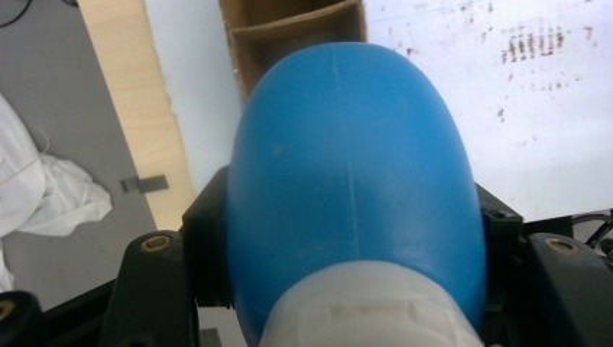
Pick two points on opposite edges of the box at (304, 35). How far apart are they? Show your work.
Physical size ≈ 9.9 cm
Opposite edges: (230, 51), (363, 24)
Apparent size = √((363 - 230)² + (51 - 24)²) = 136 px
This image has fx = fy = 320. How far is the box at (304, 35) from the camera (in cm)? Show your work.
Distance = focal length · physical size / apparent size = 320 · 9.9 / 136 = 23.3 cm
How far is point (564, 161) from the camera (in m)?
0.418
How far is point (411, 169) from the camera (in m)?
0.069
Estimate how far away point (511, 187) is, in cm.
43.0
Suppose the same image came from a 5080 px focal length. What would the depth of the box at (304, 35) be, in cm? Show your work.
Distance = focal length · physical size / apparent size = 5080 · 9.9 / 136 = 369.8 cm
